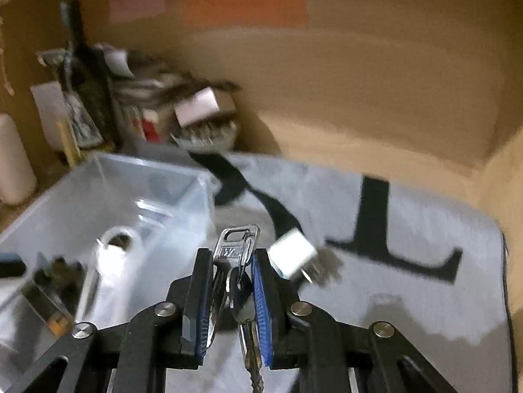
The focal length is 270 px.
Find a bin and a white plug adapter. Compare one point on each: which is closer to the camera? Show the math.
Bin: pixel (131, 182), depth: about 30.7 cm
White plug adapter: pixel (293, 254), depth: about 22.9 cm
Depths: 22.9 < 30.7
Answer: white plug adapter
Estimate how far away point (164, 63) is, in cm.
44.5
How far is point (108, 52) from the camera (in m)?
0.34
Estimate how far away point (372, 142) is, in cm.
37.3
